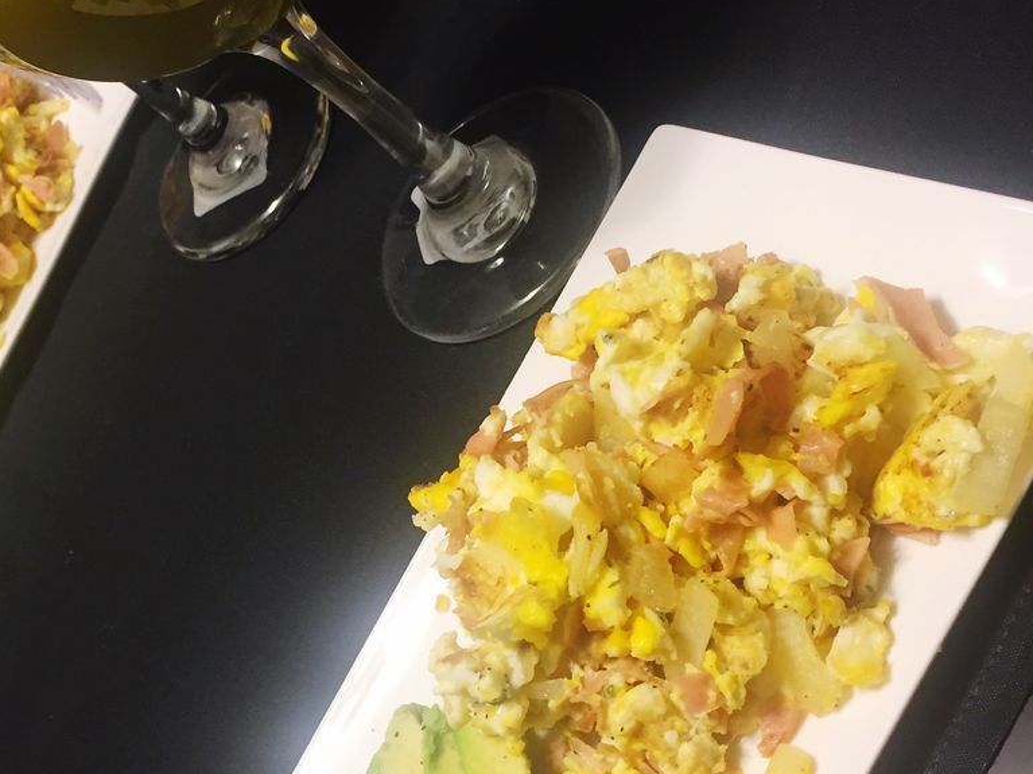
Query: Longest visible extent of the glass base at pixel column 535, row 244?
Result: 7.5 cm
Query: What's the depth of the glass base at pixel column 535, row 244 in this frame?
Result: 41.5 cm
